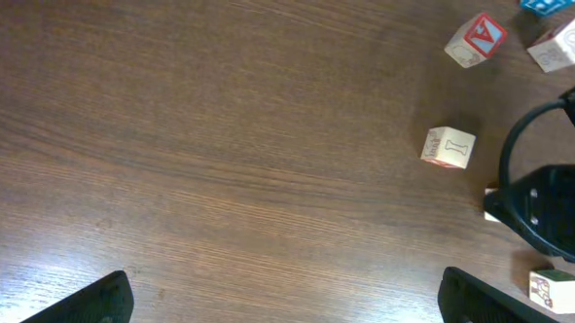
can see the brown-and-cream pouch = No.
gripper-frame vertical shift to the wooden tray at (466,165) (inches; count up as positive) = No wooden tray in this image.
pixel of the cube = (477,40)
